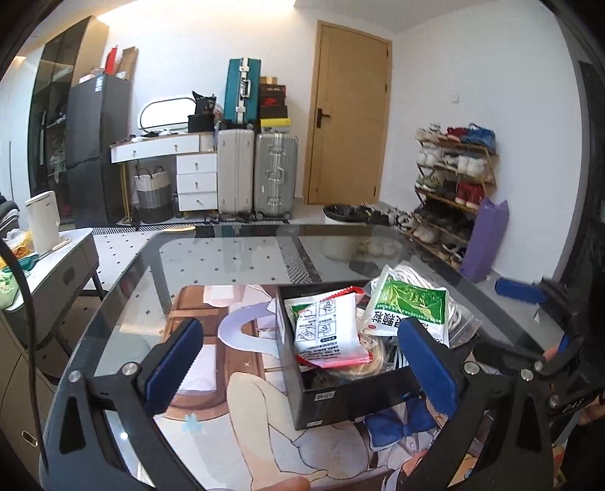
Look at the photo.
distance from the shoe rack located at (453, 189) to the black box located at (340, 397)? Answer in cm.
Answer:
178.2cm
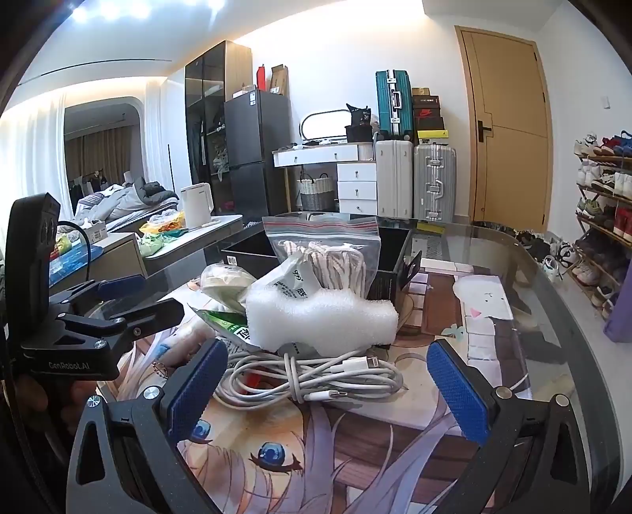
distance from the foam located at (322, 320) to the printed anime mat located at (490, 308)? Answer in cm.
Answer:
22.6cm
